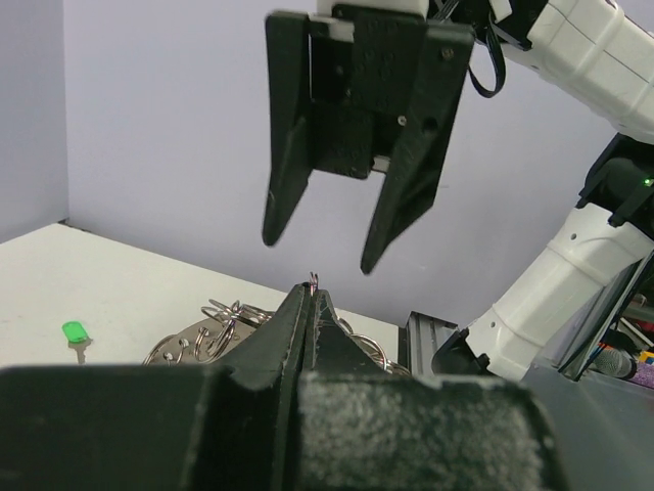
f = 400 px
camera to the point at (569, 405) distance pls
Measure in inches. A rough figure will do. about 25 inches
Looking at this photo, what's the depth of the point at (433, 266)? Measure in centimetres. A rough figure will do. about 74 centimetres
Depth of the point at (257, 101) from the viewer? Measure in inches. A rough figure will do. about 27 inches
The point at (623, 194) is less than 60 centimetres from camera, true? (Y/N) Y
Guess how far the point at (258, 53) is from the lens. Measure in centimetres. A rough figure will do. about 66 centimetres
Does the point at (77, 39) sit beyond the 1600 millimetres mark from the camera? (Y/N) N
